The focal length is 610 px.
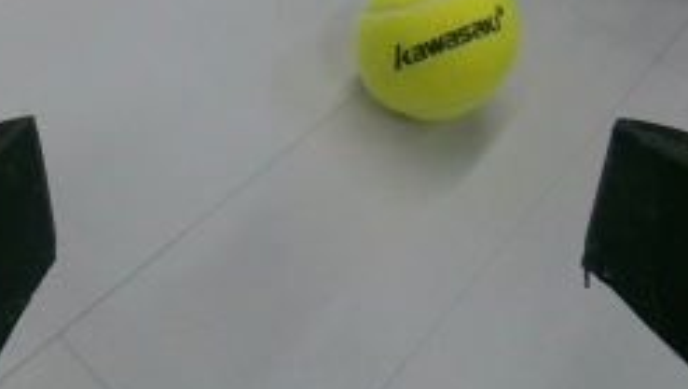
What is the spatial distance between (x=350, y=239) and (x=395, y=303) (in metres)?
0.030

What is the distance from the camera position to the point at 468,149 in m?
0.276

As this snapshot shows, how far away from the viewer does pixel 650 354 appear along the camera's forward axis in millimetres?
237

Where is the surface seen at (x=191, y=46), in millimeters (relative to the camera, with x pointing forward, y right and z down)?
(278, -72, -69)

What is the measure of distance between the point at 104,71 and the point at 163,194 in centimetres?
7.1

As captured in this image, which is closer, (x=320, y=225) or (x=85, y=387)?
(x=85, y=387)

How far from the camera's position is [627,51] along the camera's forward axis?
1.101ft

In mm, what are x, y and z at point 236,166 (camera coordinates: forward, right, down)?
(246, -45, -11)

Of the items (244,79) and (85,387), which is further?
(244,79)

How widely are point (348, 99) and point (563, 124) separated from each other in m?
0.103

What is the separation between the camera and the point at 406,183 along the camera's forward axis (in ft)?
0.849

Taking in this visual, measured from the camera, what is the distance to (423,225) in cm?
24.9

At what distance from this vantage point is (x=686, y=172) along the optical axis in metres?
0.080

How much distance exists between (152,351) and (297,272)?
0.059 m

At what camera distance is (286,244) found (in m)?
0.231

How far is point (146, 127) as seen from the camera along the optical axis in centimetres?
24.8

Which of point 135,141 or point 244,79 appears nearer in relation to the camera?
point 135,141

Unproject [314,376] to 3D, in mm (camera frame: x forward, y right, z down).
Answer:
(205, -10, 61)

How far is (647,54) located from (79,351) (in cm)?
31.2

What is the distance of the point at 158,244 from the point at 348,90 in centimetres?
11.5

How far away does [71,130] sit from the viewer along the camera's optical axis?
0.785 feet

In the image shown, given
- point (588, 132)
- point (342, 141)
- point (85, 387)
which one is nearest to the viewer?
point (85, 387)

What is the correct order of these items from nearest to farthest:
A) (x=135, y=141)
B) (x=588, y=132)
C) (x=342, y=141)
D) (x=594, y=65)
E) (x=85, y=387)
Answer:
(x=85, y=387)
(x=135, y=141)
(x=342, y=141)
(x=588, y=132)
(x=594, y=65)
